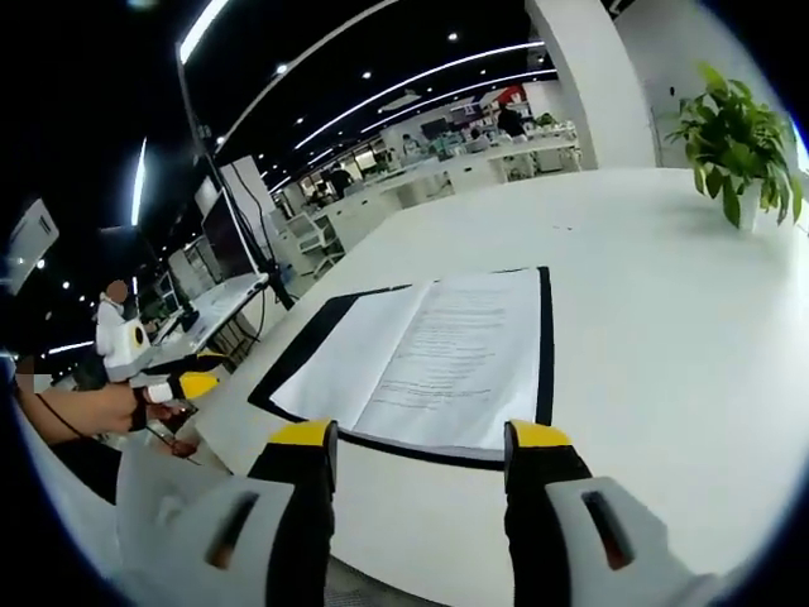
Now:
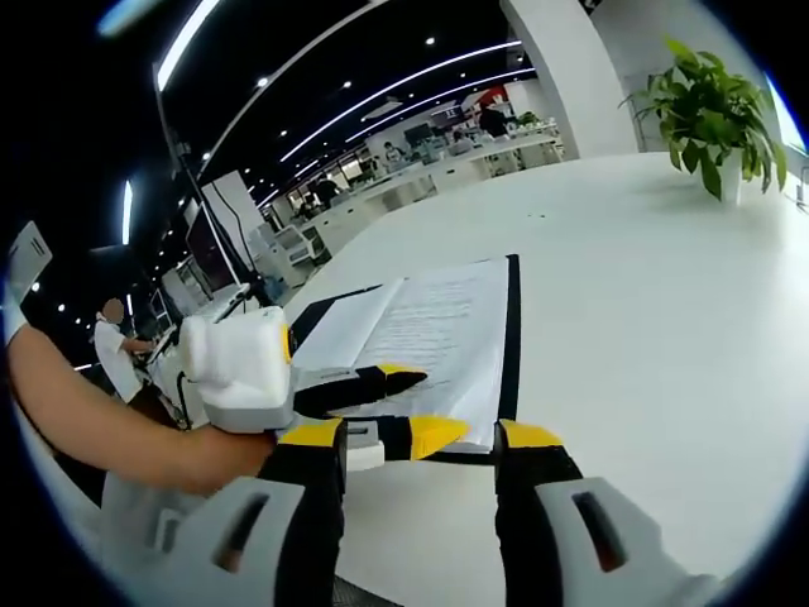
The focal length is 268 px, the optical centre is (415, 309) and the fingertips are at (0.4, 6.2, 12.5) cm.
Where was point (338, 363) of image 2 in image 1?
[369, 366]
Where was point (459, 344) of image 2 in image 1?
[495, 354]
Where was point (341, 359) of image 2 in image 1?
[373, 362]
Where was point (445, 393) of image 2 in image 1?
[486, 403]
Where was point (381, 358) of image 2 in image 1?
[415, 364]
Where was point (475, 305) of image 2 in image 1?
[509, 315]
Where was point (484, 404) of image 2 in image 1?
[526, 413]
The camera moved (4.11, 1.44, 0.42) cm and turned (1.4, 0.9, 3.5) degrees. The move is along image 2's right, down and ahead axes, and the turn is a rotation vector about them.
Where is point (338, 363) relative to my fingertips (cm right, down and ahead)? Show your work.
In image 1: (369, 366)
Lens distortion: too large to triangulate
Depth ≈ 35.1 cm
Right of the camera ≈ -10.6 cm
Down from the camera ≈ 7.4 cm
Offset = (right, down, depth) - fingertips = (-10.6, 7.4, 35.1) - (0.4, 6.2, 12.5) = (-11.0, 1.2, 22.6) cm
If I closed now, would that point be between the fingertips? no
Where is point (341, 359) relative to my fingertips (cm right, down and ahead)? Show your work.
In image 1: (373, 362)
Lens distortion: small
With the camera's turn undone = (373, 362) rotated by (-1.4, -0.9, -3.5) degrees = (372, 372)
Disparity in x = 372 - 341 = 31 px
Pixels from centre = 372 - 415 = -43 px
Depth = (focal length · move right - pixels from centre · move ahead) / disparity = (268 · 4.11 - (-43) · 0.42) / 31 = (1101.48 - (-18.06)) / 31 = 1119.54 / 31 = 36.1 cm
Right of the camera ≈ -10.3 cm
Down from the camera ≈ 7.1 cm
Offset = (right, down, depth) - fingertips = (-10.3, 7.1, 36.1) - (0.4, 6.2, 12.5) = (-10.7, 0.9, 23.6) cm
If I closed now, would that point be between the fingertips? no
